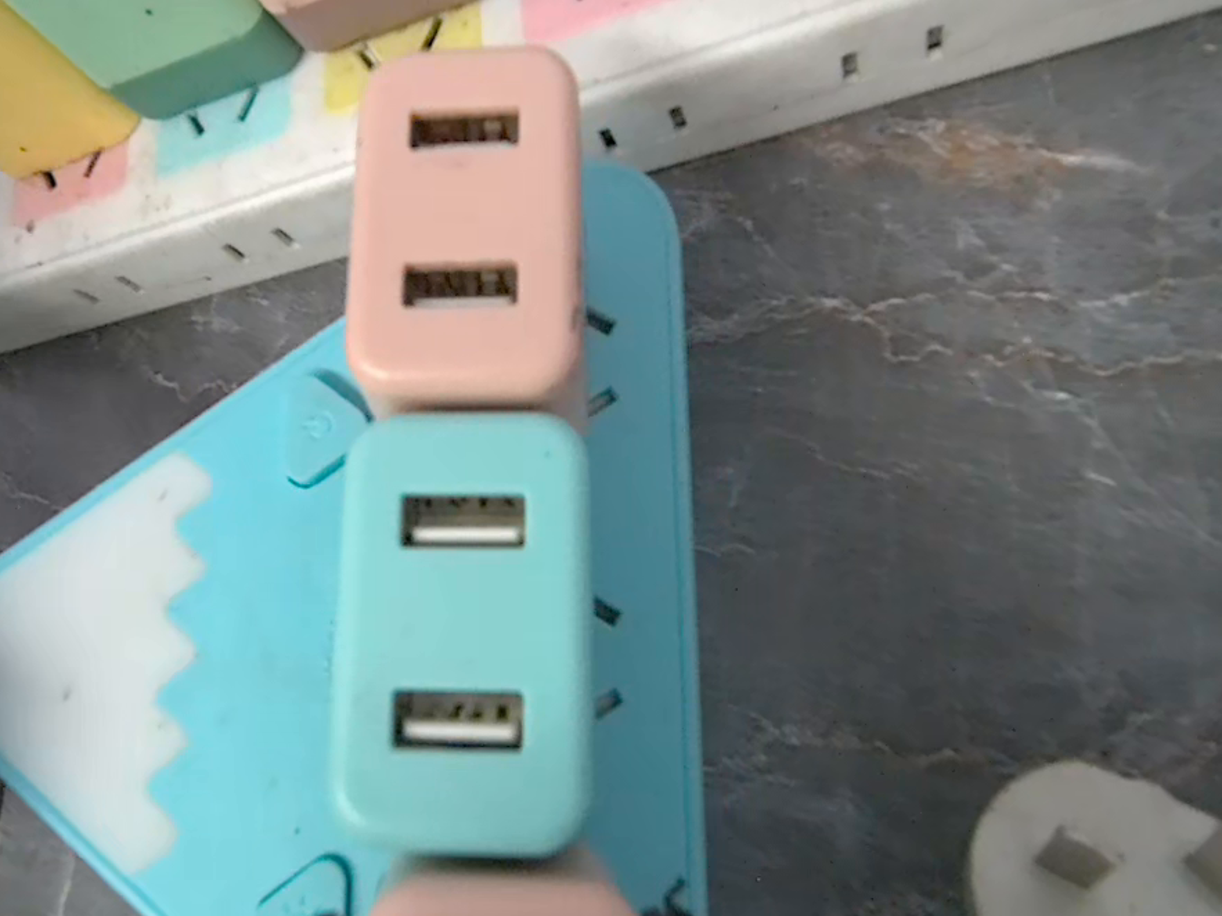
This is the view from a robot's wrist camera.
After a horizontal flip (left swapped with right), which half of the image would the white plug at column 1129, row 911 be in, left or right? Return JSON.
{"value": "left"}

If tape were laid horizontally from the left edge of the picture, which would it reach using less tape, the white plug at column 1129, row 911 or the teal plug at column 465, row 508? Return JSON.
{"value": "the teal plug"}

